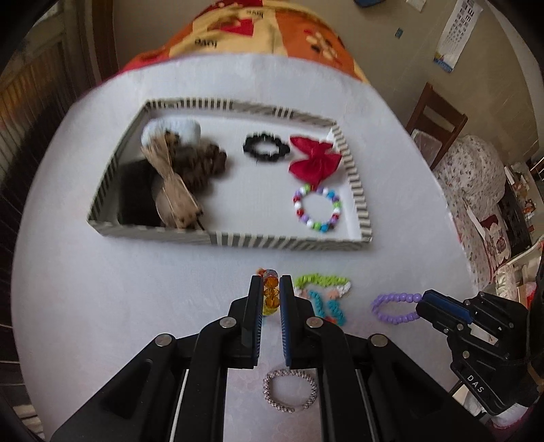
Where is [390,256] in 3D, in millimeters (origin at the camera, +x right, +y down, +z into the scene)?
(174, 42, 270)

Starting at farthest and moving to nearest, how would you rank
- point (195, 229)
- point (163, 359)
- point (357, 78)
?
point (357, 78) → point (195, 229) → point (163, 359)

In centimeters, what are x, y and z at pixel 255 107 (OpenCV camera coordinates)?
(-2.7, -19.4, 29.5)

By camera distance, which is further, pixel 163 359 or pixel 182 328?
pixel 182 328

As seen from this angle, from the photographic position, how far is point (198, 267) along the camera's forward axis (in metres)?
0.207

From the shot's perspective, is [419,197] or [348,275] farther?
[419,197]

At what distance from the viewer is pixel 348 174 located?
28.5cm

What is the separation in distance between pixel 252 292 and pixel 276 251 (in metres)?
0.131

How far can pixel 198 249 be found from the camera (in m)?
0.214

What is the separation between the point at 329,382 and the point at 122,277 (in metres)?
0.222

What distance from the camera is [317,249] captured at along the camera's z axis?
0.239 metres

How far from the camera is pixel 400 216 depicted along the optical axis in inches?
12.25

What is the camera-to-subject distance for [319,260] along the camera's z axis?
0.791 ft

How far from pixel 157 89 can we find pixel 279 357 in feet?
1.477

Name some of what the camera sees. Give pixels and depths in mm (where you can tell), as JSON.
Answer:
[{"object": "striped tray", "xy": [237, 239], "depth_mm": 203}, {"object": "rainbow crystal bracelet", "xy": [270, 295]}, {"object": "black scrunchie", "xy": [267, 149], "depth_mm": 297}, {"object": "braided grey bracelet", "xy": [289, 390]}, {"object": "multicoloured bead bracelet", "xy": [318, 209]}, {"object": "red bow", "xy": [314, 163], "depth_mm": 279}]

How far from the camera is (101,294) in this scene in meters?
0.164

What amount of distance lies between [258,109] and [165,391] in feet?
1.160

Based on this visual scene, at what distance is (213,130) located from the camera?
29.1 centimetres
